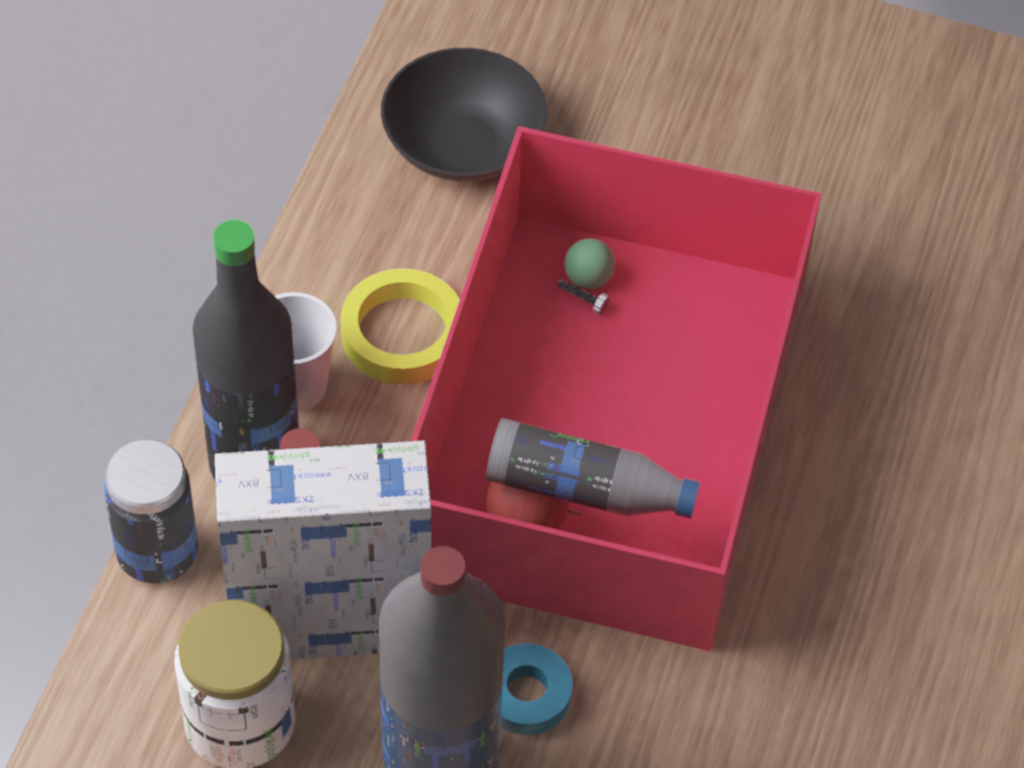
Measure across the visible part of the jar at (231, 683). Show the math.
Real size ~ 8.2 cm
Edge pixels: (179, 689), (291, 678)
Size in pixels = sqrt((291 - 179)**2 + (689 - 678)**2) = 113 px
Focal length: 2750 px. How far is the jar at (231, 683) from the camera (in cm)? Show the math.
Distance from the camera = focal length * real size / size in pixels = 2750 * 8.2 / 113 = 199.6 cm
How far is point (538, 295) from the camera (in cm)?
236.1
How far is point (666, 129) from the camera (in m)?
2.473
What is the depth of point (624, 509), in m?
2.128
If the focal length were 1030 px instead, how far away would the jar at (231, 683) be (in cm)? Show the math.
Distance from the camera = focal length * real size / size in pixels = 1030 * 8.2 / 113 = 74.7 cm
